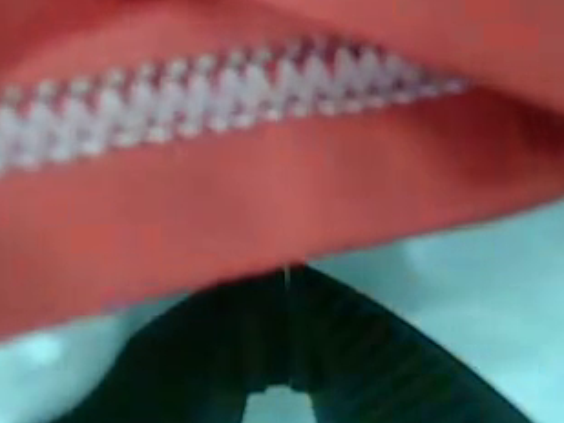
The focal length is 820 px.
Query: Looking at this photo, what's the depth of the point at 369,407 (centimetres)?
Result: 9.9cm
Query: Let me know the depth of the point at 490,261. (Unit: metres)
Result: 0.124m
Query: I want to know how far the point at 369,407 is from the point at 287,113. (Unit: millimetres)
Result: 46mm
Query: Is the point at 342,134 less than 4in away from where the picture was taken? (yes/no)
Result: yes
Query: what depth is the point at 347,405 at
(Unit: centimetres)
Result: 10.0cm
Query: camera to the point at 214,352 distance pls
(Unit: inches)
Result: 4.3in
